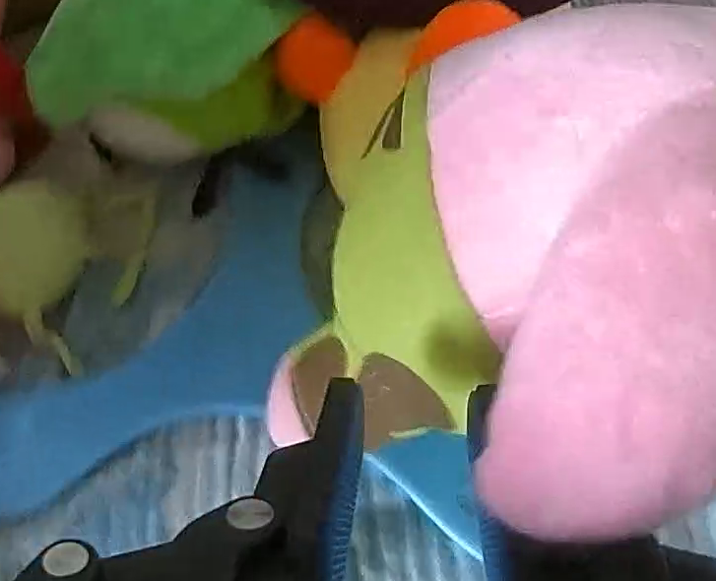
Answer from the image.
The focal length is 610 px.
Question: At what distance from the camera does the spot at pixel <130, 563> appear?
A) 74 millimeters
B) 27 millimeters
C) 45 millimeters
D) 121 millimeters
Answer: A

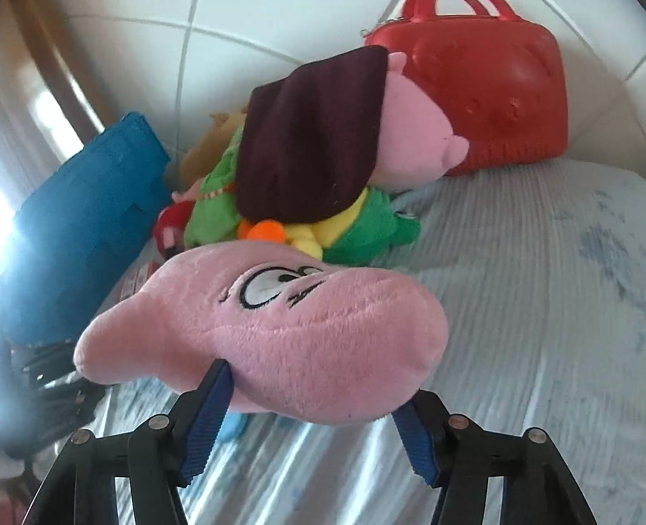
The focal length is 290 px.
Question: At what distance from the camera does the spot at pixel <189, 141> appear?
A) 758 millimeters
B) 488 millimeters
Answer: A

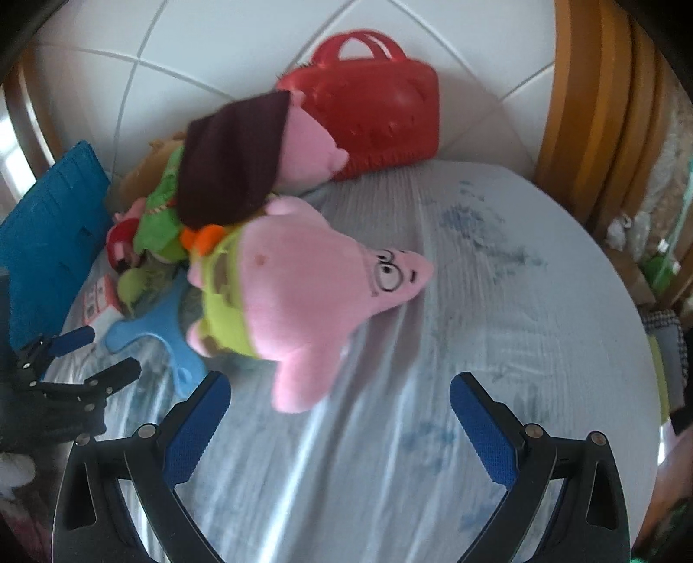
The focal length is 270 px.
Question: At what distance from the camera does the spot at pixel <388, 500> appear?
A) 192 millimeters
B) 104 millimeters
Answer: A

